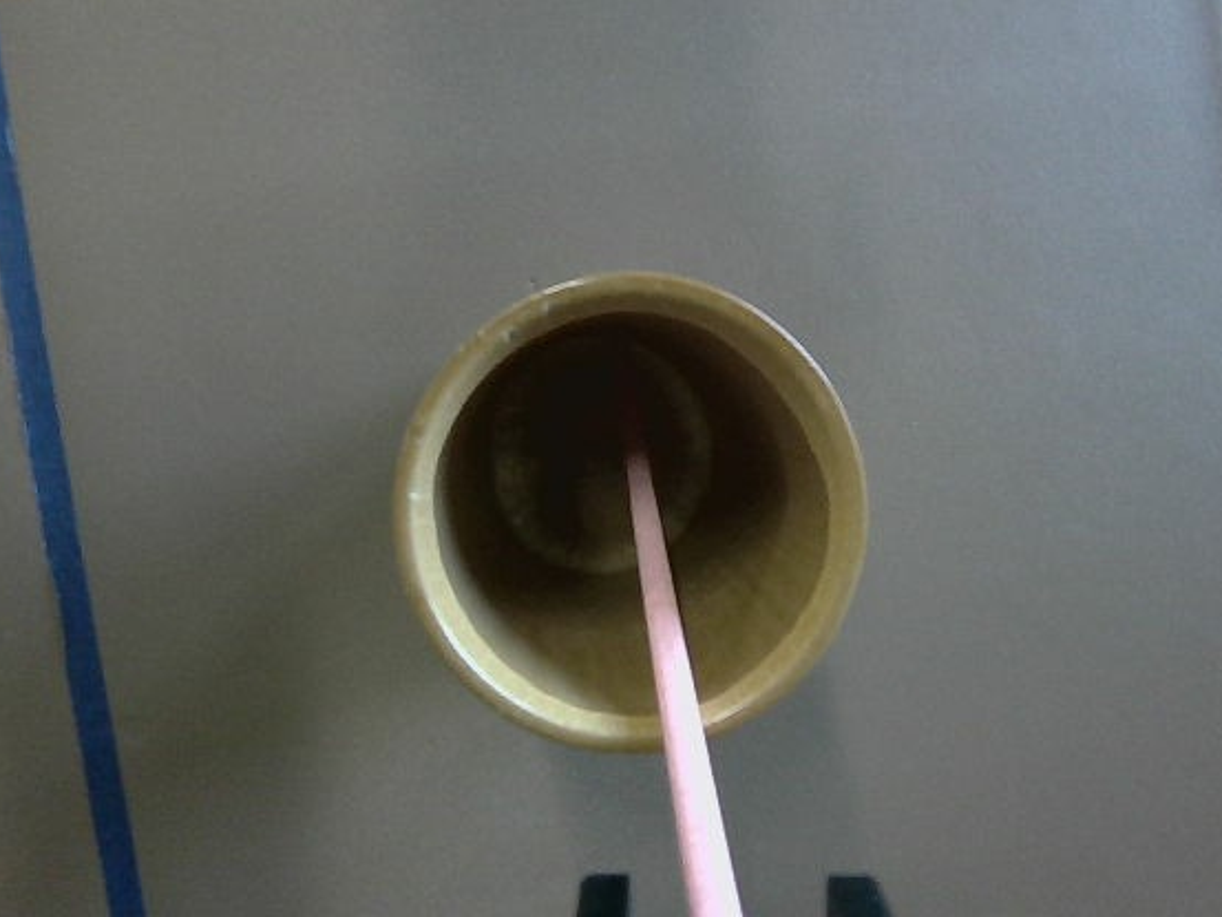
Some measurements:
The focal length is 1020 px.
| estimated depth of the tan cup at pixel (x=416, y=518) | 17.3 centimeters |
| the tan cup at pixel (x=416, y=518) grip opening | 8.1 centimeters |
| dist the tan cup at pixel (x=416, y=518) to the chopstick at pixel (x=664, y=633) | 4.9 centimeters |
